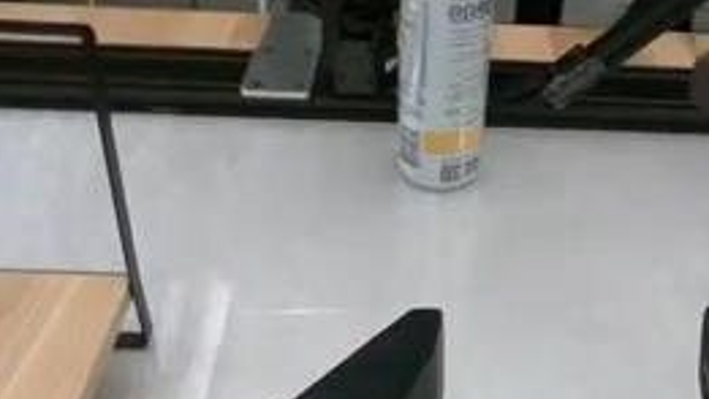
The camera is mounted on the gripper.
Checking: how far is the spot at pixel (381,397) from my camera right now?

That's 7.9 centimetres.

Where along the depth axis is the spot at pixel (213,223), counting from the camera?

Estimated at 55.1 centimetres.

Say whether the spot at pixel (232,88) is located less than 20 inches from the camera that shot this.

no

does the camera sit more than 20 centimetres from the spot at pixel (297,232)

yes

